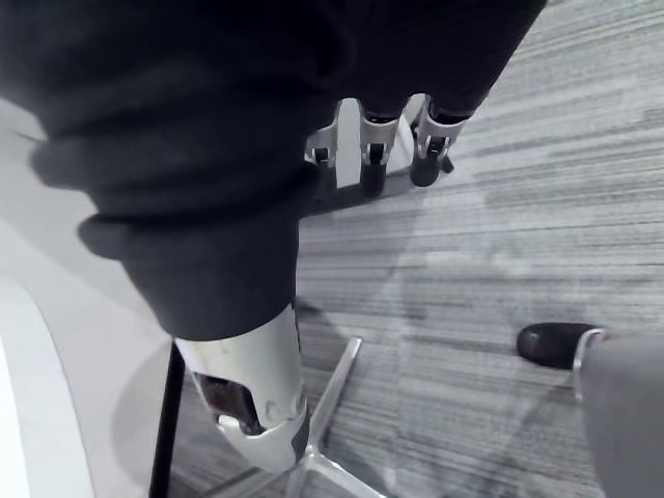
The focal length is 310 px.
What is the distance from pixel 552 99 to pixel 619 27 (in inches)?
6.42

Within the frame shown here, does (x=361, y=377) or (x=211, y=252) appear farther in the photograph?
(x=361, y=377)

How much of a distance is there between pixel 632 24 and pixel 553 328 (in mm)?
550

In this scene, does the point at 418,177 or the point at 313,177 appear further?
the point at 418,177

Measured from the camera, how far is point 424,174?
181mm

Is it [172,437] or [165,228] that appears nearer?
[165,228]

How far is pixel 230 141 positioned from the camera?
4.5cm

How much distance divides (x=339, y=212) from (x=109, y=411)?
0.718m

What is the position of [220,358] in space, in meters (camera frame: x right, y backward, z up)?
(-0.023, -0.070, -0.022)

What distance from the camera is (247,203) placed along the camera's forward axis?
5.3 centimetres

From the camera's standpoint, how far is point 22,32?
35mm

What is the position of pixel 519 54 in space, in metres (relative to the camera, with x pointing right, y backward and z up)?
(0.385, -0.610, 0.405)

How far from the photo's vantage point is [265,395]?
0.077 metres

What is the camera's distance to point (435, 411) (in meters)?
0.556

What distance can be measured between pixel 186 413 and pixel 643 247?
3.305 feet

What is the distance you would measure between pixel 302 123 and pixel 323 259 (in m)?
0.688

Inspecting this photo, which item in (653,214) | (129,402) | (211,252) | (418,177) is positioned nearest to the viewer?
(211,252)

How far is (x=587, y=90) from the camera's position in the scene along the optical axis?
54.1 cm

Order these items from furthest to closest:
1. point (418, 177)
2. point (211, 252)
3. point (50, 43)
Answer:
1. point (418, 177)
2. point (211, 252)
3. point (50, 43)

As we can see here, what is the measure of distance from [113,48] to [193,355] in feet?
0.189

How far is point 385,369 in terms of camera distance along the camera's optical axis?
2.007ft

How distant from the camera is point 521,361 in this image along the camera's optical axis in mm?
511

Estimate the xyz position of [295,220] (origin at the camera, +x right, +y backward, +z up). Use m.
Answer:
(-0.006, -0.063, 0.008)
